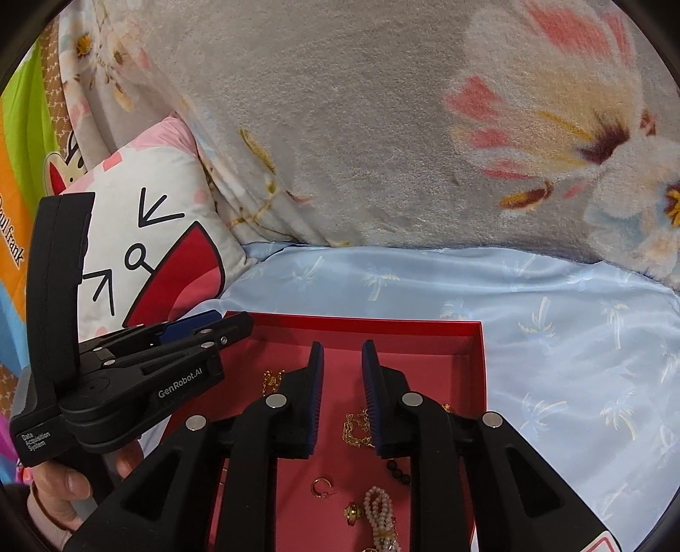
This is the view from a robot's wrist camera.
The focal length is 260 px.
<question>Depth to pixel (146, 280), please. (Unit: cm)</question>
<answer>29.0 cm.</answer>
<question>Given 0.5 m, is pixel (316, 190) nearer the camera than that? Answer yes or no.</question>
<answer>Yes.</answer>
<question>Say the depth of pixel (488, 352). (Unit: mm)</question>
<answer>196 mm.</answer>
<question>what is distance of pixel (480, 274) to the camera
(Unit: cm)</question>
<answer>23.7 cm.</answer>
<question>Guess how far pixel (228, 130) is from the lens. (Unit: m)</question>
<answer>0.265 m.</answer>
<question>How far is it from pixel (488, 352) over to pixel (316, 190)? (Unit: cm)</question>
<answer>25.0 cm.</answer>
